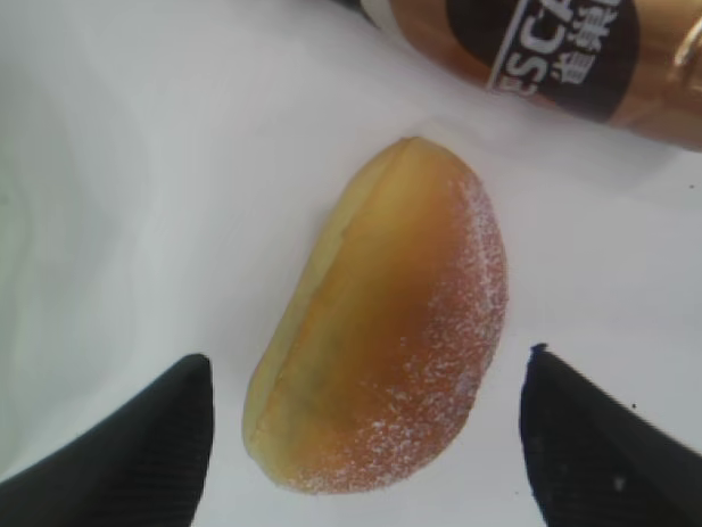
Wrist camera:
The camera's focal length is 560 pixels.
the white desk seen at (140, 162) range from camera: 20 cm
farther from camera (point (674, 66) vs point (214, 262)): point (214, 262)
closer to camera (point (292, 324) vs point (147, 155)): point (292, 324)
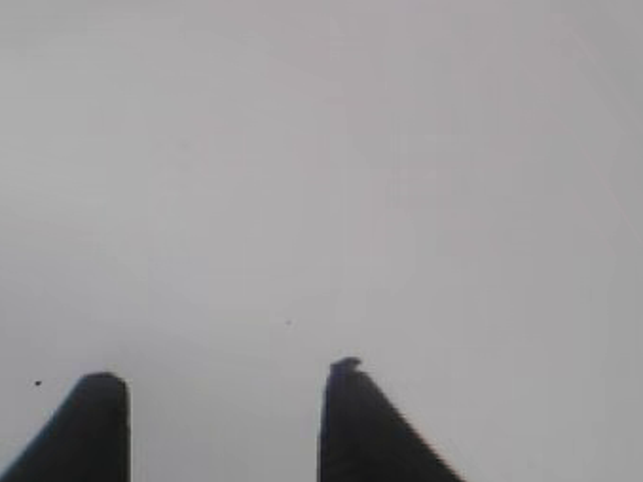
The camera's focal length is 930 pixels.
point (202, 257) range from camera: 27 cm
